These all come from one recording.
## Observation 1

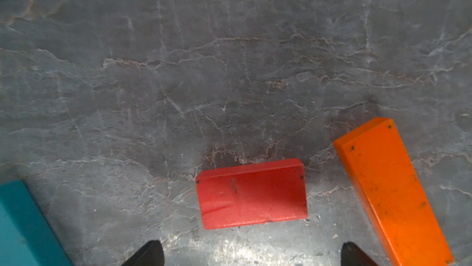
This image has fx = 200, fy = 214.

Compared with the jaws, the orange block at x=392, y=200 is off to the right.
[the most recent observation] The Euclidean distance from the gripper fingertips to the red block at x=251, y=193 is 1.1 inches.
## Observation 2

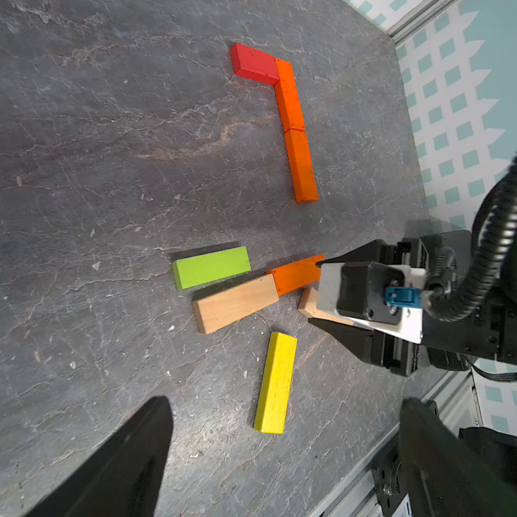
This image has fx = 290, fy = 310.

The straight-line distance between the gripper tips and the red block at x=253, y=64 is 14.3 inches.
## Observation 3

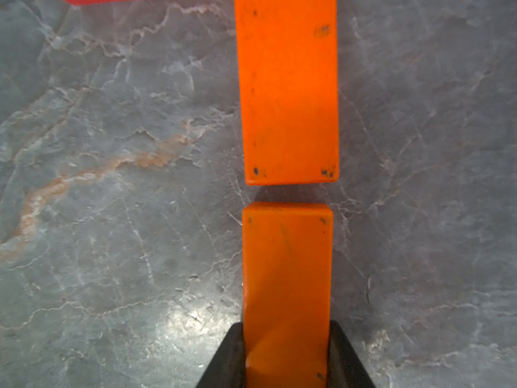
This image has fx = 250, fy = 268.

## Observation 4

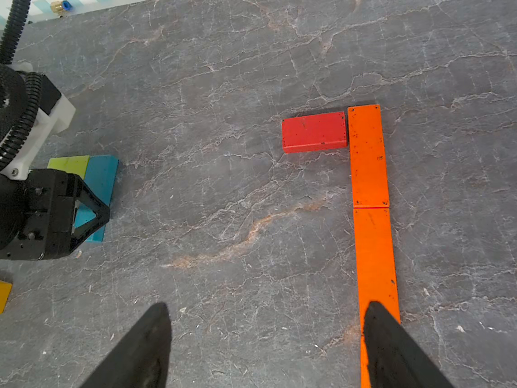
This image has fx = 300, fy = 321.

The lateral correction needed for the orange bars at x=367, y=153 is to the right.
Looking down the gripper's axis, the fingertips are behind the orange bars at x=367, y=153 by 7.1 inches.
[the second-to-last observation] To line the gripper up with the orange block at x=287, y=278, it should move 0.0 inches left and 1.3 inches up.
